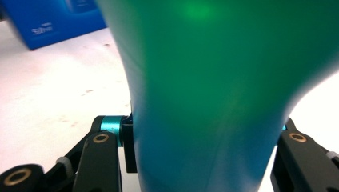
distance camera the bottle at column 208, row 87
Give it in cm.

It's about 5.1 cm away.

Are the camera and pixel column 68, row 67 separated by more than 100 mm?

yes

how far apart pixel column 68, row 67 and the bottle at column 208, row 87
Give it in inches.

Straight line: 12.1 in.

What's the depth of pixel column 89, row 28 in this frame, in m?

It's about 0.393 m away.

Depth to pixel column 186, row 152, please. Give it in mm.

That's 63 mm.

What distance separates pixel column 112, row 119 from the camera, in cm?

I'd estimate 8.6 cm.

